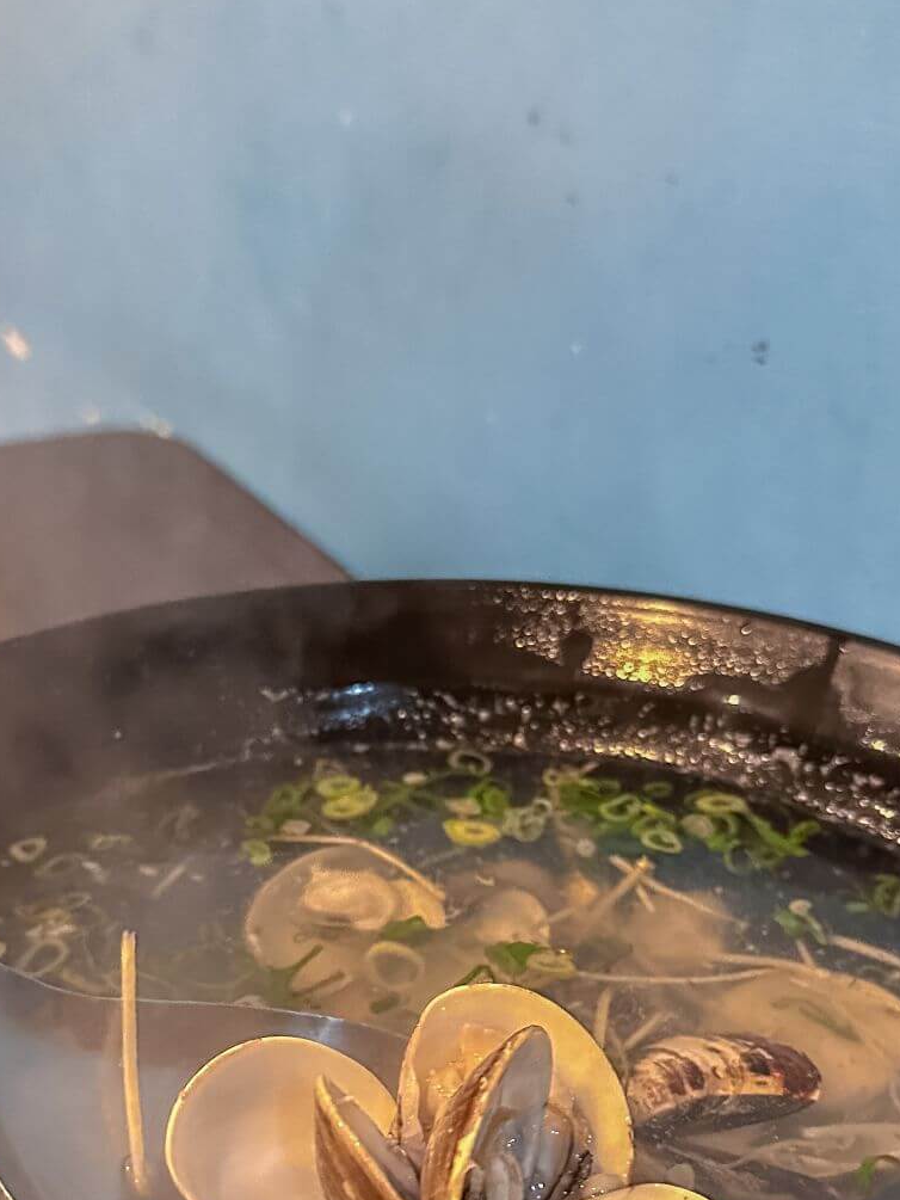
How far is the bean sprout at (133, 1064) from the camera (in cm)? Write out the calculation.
Opposite edges: (125, 930), (138, 1192)
Actual span ≈ 3.7 cm
Span in pixels = √((138 − 125)² + (1192 − 930)²) = 262 px
Focal length ≈ 2000 px
Distance from the camera = focal length × actual span / span in pixels = 2000 × 3.7 / 262 = 28.2 cm
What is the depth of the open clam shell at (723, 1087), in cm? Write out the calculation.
Opposite edges: (626, 1096), (817, 1068)
Actual span ≈ 2.8 cm
Span in pixels = √((817 − 626)² + (1096 − 1068)²) = 193 px
Distance from the camera = focal length × actual span / span in pixels = 2000 × 2.8 / 193 = 29.0 cm
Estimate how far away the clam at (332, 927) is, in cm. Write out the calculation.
Opposite edges: (250, 900), (423, 972)
Actual span ≈ 3.1 cm
Span in pixels = √((423 − 250)² + (972 − 900)²) = 187 px
Distance from the camera = focal length × actual span / span in pixels = 2000 × 3.1 / 187 = 33.2 cm
